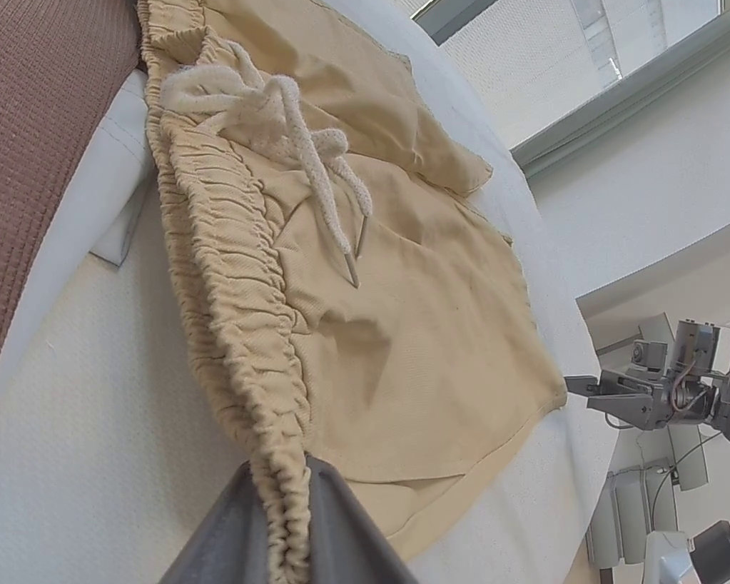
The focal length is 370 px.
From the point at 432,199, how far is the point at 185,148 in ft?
0.761

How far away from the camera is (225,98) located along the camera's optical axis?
0.110 meters

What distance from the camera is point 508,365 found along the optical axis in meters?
0.316

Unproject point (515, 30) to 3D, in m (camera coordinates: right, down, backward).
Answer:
(0.690, -1.076, -1.340)

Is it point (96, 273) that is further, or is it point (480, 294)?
point (480, 294)

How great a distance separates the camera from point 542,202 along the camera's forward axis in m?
2.046

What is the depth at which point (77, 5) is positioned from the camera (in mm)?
86

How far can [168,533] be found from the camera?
82 millimetres

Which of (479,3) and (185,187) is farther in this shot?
(479,3)

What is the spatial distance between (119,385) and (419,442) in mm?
140

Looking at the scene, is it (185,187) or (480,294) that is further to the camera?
(480,294)

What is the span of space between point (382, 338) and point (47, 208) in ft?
0.422

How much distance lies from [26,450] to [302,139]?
0.418 feet

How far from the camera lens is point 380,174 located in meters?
0.223

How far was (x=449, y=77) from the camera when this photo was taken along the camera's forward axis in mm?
973

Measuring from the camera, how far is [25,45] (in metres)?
0.062

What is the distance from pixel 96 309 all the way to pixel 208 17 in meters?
0.135

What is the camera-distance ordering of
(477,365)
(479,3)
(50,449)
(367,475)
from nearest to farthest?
1. (50,449)
2. (367,475)
3. (477,365)
4. (479,3)

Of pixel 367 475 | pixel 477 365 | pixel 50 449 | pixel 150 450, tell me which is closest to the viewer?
pixel 50 449

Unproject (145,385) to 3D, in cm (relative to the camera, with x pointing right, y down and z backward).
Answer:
(-6.2, 2.9, -9.4)

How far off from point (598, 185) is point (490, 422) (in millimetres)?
2136

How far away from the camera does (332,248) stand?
136 millimetres

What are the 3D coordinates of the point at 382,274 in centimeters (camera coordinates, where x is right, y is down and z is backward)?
(0.9, -0.9, -18.4)
